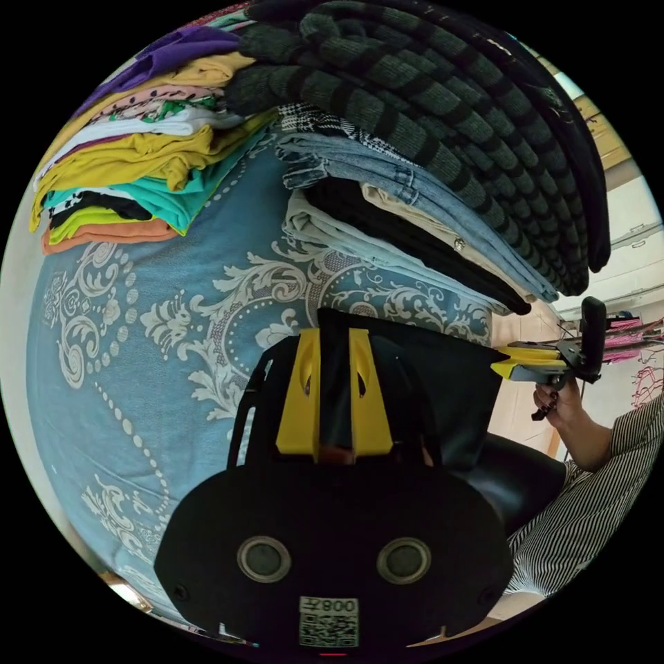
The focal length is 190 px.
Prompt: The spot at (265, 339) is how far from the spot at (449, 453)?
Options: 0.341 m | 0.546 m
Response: 0.341 m

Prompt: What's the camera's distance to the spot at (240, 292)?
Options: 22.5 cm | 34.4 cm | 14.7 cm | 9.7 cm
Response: 22.5 cm

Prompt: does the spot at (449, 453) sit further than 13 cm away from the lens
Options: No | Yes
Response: Yes

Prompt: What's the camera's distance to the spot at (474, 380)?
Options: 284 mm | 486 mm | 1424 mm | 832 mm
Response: 284 mm

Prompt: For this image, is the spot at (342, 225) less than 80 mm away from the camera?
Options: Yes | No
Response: No

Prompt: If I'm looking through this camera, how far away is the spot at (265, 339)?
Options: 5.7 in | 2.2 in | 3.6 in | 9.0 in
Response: 9.0 in

